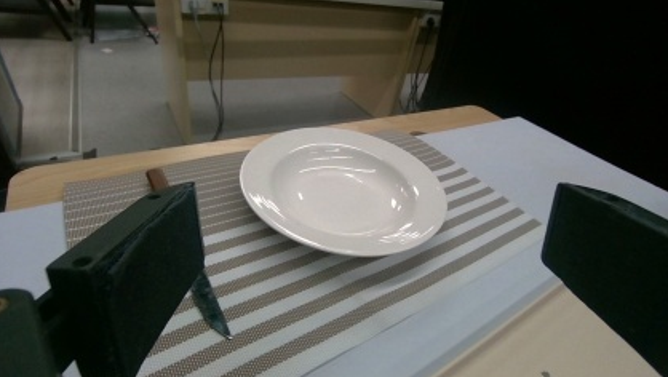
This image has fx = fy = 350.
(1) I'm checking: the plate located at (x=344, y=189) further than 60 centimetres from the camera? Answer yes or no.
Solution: no
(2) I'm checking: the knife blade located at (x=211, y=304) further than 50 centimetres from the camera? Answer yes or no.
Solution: no
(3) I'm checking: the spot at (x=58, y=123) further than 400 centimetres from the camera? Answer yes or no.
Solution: no
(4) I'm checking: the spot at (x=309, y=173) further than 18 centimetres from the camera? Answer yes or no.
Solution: yes
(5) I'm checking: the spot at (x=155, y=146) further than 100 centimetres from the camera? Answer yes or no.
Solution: yes
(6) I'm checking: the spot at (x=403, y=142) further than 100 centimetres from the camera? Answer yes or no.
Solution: no
